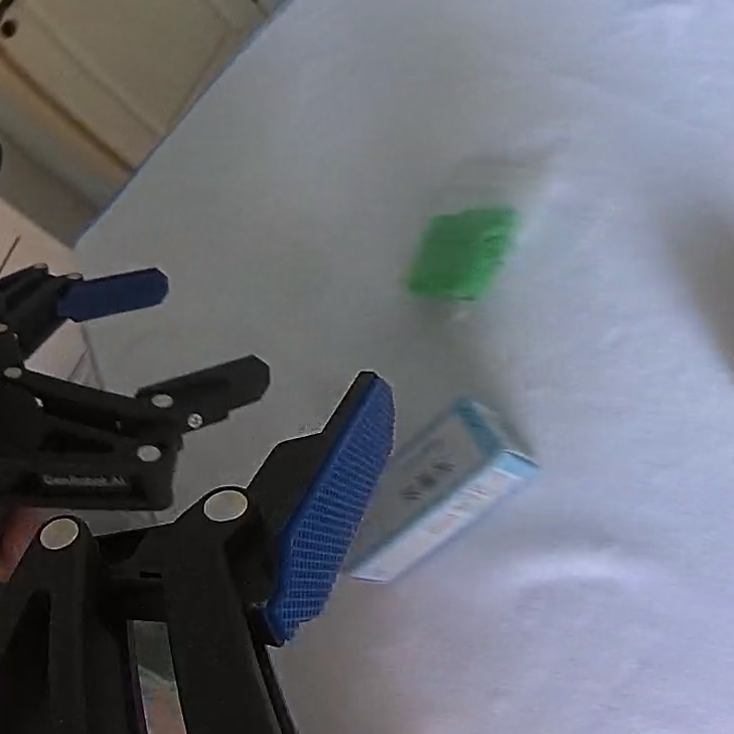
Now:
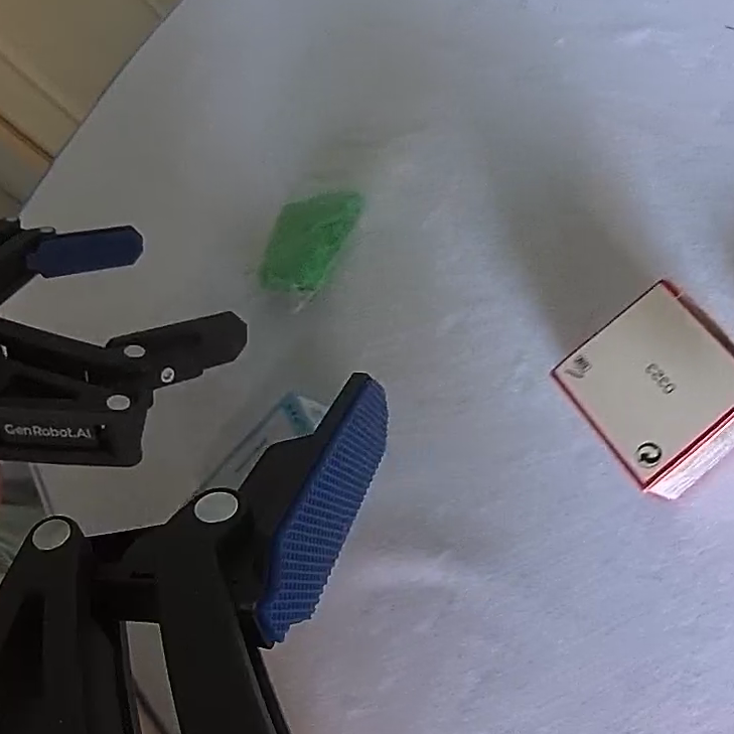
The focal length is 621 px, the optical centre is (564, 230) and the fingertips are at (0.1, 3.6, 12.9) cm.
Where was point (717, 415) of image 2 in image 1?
out of view
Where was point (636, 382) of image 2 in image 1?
out of view
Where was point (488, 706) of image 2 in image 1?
[643, 691]
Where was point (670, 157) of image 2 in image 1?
out of view
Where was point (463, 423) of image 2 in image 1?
[626, 428]
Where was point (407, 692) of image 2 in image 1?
[559, 682]
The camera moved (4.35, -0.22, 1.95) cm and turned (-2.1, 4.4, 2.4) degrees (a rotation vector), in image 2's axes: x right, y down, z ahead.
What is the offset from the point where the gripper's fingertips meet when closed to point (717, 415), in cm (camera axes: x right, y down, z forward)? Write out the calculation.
Match in image 1: out of view, so can't triangulate
Depth ≈ 14.1 cm
Right of the camera ≈ 3.7 cm
Down from the camera ≈ 4.4 cm
Offset = (right, down, depth) - fingertips = (3.7, 4.4, 14.1) - (0.1, 3.6, 12.9) = (3.6, 0.8, 1.2) cm
Is that point where the fingertips would close? maybe
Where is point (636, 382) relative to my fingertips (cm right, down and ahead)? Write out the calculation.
Match in image 1: out of view, so can't triangulate
Depth ≈ 15.0 cm
Right of the camera = (x - centre x) * depth / focal length = (636 - 564) * 15.0 / 621 = 1.7 cm
Down from the camera = (y - centre y) * depth / focal length = (382 - 230) * 15.0 / 621 = 3.7 cm
Offset = (right, down, depth) - fingertips = (1.7, 3.7, 15.0) - (0.1, 3.6, 12.9) = (1.6, 0.1, 2.1) cm
Is that point where the fingertips would close? no
